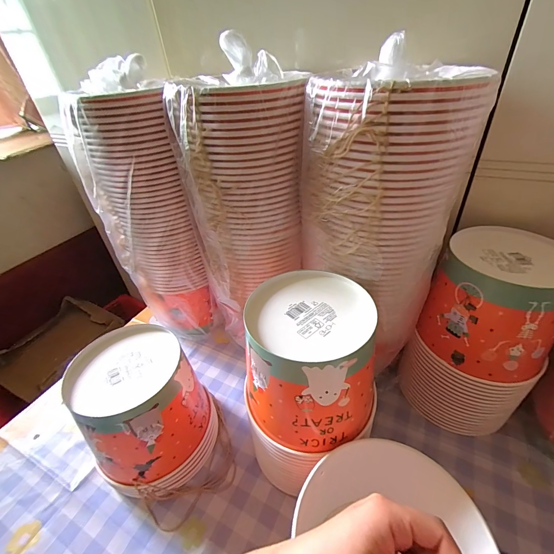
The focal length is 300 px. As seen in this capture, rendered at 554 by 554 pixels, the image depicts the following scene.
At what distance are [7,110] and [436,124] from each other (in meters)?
1.726

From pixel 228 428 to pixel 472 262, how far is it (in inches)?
16.13

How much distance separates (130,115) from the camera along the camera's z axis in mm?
373

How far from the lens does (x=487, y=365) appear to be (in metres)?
0.353

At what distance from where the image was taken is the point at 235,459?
42.5cm

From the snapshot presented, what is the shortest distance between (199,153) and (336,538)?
36.4cm

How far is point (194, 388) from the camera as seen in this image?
39.1 cm

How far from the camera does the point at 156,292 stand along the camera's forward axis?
535mm

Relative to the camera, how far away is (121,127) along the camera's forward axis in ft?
1.231

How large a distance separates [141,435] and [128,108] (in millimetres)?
390

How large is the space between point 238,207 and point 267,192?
4.3 centimetres

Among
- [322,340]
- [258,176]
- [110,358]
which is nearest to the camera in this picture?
[322,340]

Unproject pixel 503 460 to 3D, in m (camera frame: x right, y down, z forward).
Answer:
(0.308, 0.249, 0.404)

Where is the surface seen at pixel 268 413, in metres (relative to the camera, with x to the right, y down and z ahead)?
(-0.008, 0.141, 0.308)

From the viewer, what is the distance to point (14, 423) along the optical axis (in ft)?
1.562

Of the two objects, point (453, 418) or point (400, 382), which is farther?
point (400, 382)

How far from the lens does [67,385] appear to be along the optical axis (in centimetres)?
34.8

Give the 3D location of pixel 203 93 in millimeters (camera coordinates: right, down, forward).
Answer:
(-74, -186, 302)

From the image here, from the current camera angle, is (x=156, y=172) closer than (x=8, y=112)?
Yes

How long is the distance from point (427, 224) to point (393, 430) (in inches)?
12.35

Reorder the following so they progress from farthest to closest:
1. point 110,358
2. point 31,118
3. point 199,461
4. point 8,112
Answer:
point 8,112 → point 31,118 → point 199,461 → point 110,358

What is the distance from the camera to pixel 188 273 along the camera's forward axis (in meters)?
0.502

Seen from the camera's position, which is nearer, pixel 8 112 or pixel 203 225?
pixel 203 225
